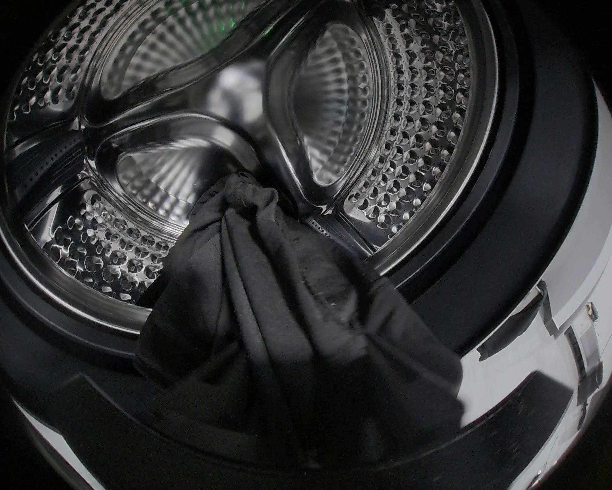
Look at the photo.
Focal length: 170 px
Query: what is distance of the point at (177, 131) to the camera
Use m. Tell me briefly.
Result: 0.156 metres, roughly.
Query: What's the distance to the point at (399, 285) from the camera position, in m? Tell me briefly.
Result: About 0.108 metres from the camera.
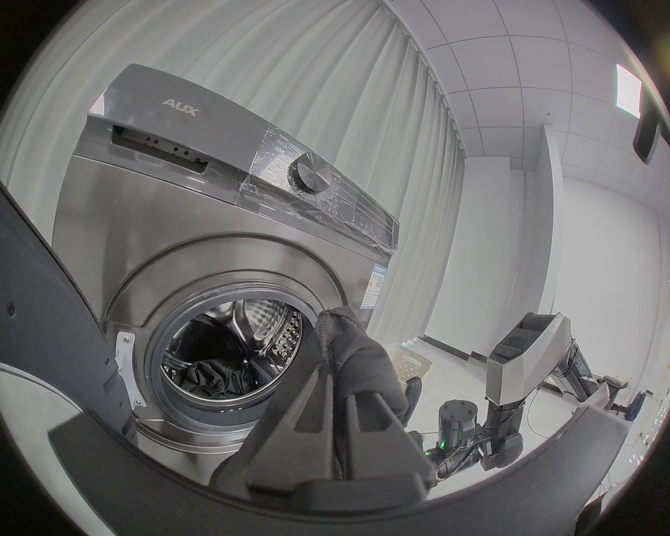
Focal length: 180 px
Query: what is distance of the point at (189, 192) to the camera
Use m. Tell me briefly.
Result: 0.153 metres, roughly.
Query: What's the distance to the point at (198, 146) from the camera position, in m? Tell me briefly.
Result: About 0.138 metres from the camera.
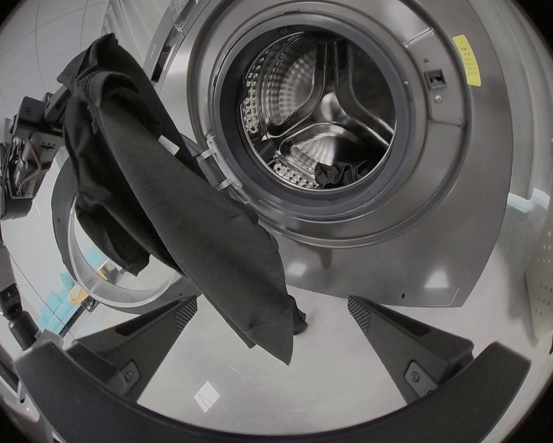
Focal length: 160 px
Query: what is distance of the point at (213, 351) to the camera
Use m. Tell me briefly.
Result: 0.441 metres, roughly.
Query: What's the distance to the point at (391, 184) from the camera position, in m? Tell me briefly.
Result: About 0.188 metres from the camera.
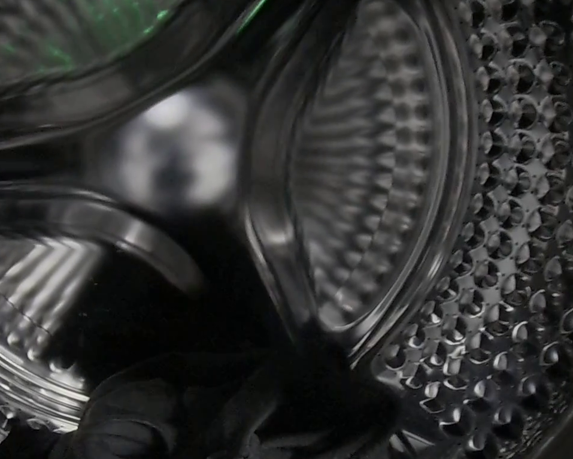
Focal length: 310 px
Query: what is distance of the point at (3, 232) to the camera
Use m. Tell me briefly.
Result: 0.165 metres, roughly.
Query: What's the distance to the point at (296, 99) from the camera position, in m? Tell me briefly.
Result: About 0.205 metres from the camera.
